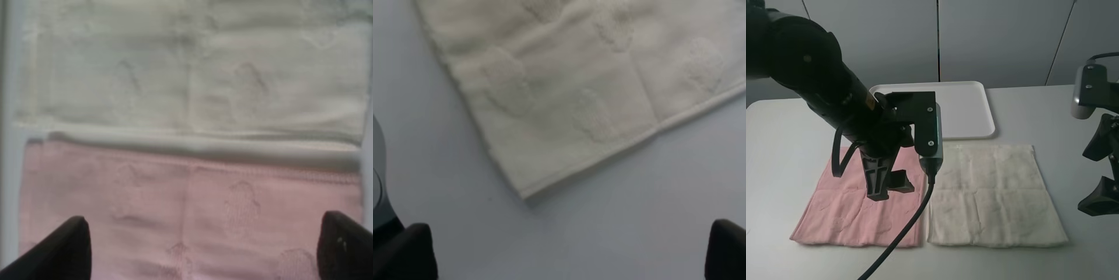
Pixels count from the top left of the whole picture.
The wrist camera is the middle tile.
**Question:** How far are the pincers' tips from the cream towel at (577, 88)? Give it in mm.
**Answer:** The gap is 154 millimeters.

